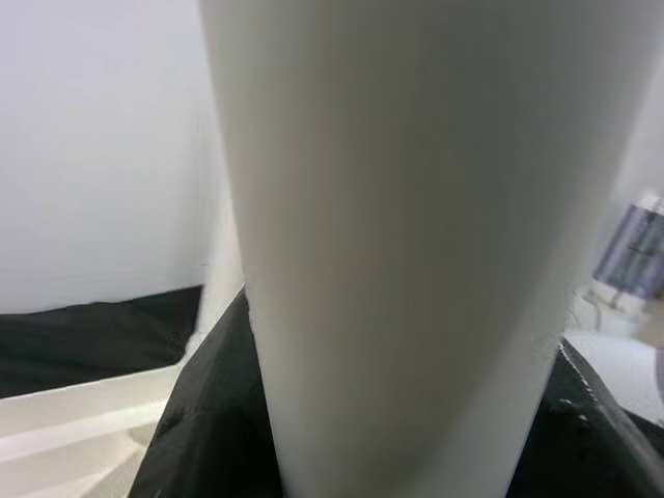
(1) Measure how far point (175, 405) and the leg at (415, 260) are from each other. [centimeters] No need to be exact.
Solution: Straight line: 4 centimeters.
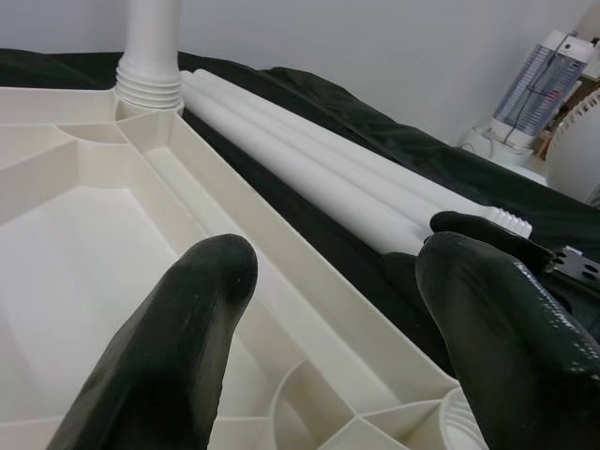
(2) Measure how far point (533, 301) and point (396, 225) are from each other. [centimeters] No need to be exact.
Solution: Straight line: 25 centimeters.
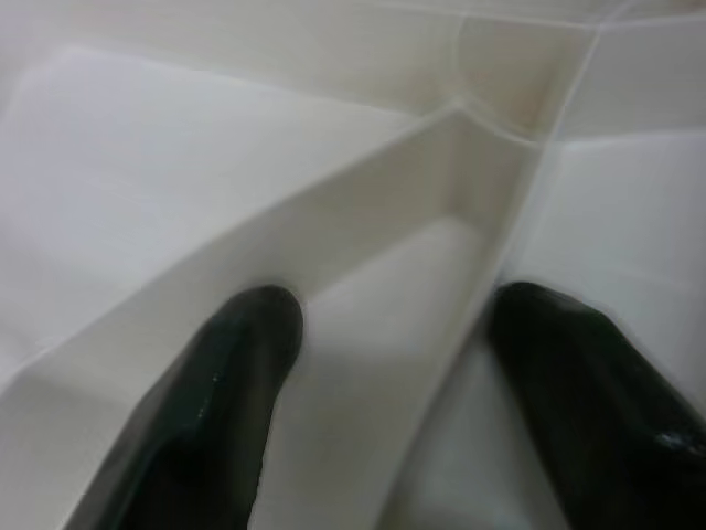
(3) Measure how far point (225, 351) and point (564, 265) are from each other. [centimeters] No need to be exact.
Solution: Straight line: 7 centimeters.
